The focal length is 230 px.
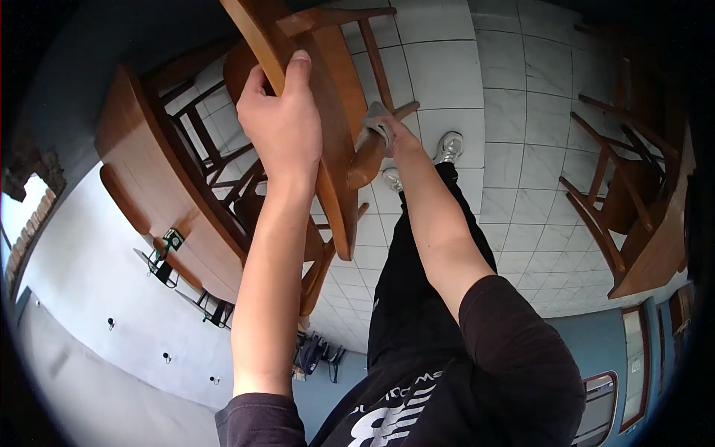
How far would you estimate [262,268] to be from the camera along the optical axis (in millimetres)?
203

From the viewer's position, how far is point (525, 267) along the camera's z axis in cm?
143.7

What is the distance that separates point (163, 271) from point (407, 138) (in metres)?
2.49

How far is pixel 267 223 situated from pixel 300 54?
0.529 feet

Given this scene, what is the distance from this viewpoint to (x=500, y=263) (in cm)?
152.5

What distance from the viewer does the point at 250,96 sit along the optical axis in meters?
0.17

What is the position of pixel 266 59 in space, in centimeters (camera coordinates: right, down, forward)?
(-7.3, -14.4, 14.9)

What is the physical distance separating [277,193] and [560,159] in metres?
1.47

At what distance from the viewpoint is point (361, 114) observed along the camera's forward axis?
1.625ft

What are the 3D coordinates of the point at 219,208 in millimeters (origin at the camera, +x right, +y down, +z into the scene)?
(-371, -51, 567)

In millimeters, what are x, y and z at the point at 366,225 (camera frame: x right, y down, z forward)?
(90, -10, 1423)

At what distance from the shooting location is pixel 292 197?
194 millimetres

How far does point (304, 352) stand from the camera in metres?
3.39

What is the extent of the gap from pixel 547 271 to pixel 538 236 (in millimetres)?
498

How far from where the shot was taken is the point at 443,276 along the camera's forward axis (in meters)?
0.30

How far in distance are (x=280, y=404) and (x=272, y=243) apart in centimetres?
18.8

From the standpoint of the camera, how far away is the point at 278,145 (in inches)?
6.98
